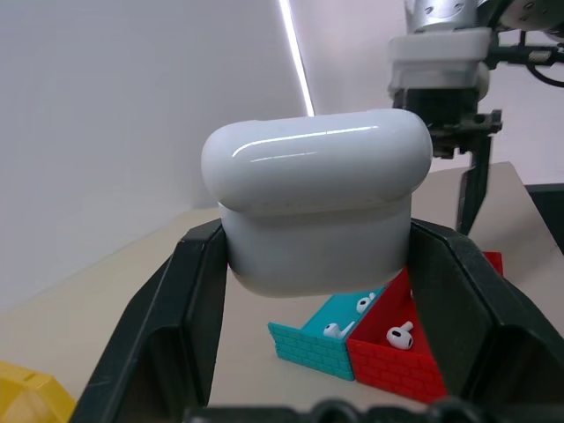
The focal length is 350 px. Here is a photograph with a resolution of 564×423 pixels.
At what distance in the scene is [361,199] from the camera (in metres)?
0.079

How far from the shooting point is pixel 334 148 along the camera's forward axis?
0.075m

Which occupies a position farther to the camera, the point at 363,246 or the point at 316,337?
the point at 316,337

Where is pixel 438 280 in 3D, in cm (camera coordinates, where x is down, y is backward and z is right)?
(1.5, -7.7, 3.5)

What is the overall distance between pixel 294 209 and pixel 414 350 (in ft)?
0.698

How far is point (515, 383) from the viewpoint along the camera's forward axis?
6.2 centimetres

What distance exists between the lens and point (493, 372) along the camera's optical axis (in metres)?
0.063

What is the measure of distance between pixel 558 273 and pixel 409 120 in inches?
11.75

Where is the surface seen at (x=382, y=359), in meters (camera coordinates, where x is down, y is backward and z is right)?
(0.092, -0.216, 0.063)

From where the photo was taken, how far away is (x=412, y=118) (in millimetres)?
76

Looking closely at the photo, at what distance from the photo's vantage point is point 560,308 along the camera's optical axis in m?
0.246

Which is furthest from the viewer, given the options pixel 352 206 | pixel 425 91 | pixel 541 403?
pixel 425 91

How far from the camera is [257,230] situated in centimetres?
8.6

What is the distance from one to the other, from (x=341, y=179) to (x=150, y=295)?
46 millimetres

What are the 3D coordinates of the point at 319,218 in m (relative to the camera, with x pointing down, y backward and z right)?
(0.001, -0.085, 0.009)

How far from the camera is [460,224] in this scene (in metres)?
0.279

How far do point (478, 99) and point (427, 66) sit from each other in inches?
1.84

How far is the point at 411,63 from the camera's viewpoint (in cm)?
20.2

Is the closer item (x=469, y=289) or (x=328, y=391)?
(x=469, y=289)

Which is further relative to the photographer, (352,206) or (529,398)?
(352,206)

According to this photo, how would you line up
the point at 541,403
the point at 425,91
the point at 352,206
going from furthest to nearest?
the point at 425,91 → the point at 352,206 → the point at 541,403

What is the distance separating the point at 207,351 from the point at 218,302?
1.5cm
